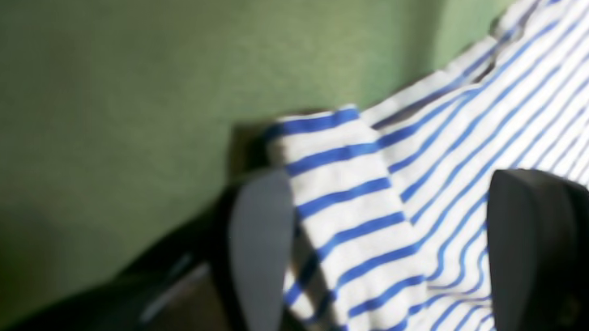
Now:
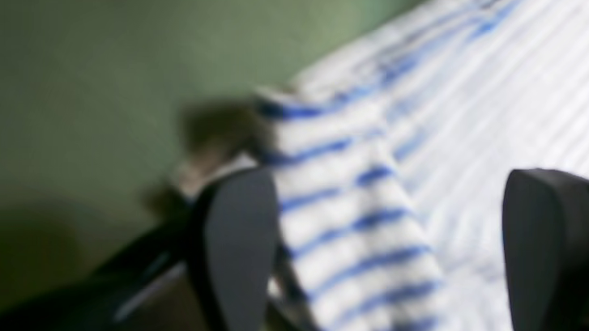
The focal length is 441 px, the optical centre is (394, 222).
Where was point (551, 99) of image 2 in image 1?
[531, 148]
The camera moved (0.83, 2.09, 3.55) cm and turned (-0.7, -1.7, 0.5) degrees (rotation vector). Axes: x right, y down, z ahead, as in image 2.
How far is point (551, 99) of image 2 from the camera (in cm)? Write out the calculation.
In image 1: (531, 148)
Lens distortion: small
Corrected for the turn = (531, 148) rotated by (0.7, 1.7, -0.5) degrees = (545, 140)
Shift in y = 140 − 99 = 41 px
Pixels from centre = 140 − 222 = -82 px
Depth = (focal length × move down − pixels from centre × move ahead) / shift = (441 × 2.09 − (-82) × 3.55) / 41 = (921.69 − (-291.1)) / 41 = 1212.79 / 41 = 29.6 cm
